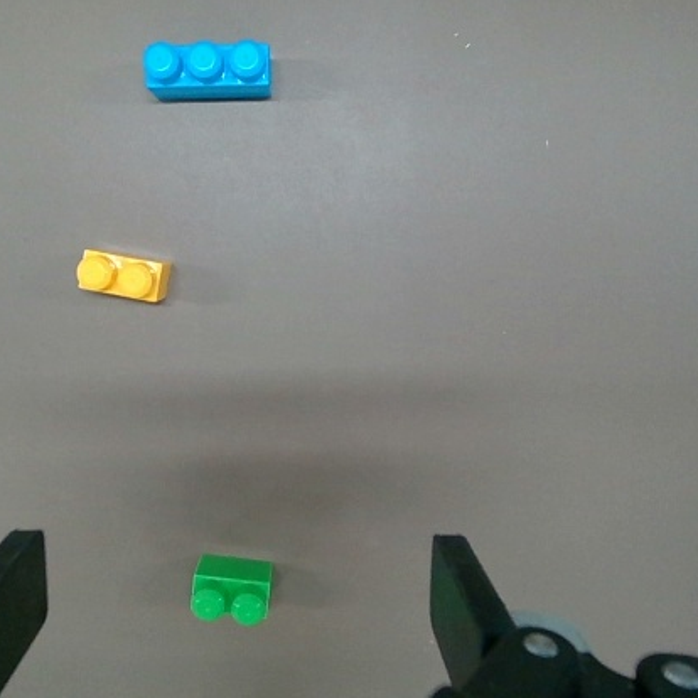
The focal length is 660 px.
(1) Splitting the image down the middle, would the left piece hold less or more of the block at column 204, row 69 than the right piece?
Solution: more
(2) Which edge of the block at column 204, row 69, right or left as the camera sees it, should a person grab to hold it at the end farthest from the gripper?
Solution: left
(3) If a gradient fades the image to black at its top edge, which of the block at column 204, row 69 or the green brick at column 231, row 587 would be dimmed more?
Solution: the block
